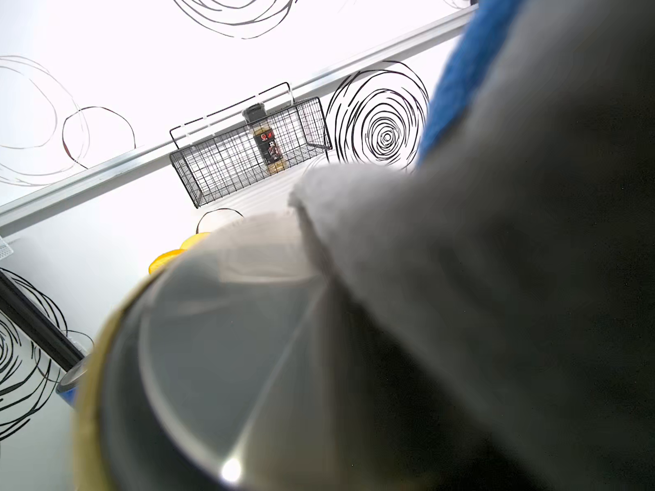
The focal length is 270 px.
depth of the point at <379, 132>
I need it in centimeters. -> Approx. 72.8cm
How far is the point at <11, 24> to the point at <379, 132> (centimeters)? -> Approx. 71.8cm
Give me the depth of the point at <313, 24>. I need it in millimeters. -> Approx. 597mm
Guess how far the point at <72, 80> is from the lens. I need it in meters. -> Approx. 0.483m
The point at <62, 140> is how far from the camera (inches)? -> Approx. 19.7in
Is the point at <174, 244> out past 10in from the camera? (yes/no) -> Yes
